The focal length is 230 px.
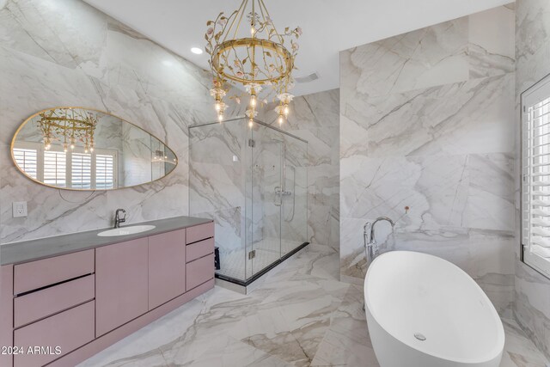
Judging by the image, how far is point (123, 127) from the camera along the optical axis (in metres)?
2.33

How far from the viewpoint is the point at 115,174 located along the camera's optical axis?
89.3 inches

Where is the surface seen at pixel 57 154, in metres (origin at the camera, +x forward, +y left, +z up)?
(1.91, 1.81, 0.24)

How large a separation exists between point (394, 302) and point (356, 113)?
2033 mm

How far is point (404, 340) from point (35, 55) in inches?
125

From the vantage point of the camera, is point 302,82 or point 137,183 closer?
point 137,183

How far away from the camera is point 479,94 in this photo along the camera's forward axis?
2246 millimetres

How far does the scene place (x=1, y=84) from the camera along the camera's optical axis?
5.43 feet

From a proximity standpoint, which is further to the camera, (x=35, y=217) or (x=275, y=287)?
(x=275, y=287)

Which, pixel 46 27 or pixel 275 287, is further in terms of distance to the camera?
pixel 275 287

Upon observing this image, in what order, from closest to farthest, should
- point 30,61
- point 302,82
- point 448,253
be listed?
point 30,61 → point 448,253 → point 302,82

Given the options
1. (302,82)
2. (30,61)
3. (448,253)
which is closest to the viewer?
(30,61)

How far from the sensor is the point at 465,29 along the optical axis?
2.30 m

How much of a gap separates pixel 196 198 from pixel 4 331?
76.2 inches

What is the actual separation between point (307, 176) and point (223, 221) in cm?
183

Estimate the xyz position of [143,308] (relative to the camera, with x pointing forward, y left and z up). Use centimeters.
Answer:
(197, 113, -107)

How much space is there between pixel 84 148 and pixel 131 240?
38.3 inches

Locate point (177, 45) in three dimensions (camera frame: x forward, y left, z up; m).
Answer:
(2.72, 1.16, 1.63)

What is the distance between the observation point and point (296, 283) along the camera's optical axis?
9.40 ft

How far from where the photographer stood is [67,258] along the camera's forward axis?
1533 mm

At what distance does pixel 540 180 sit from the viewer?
179 centimetres

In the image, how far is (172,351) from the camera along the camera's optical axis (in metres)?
1.74

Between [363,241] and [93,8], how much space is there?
144 inches
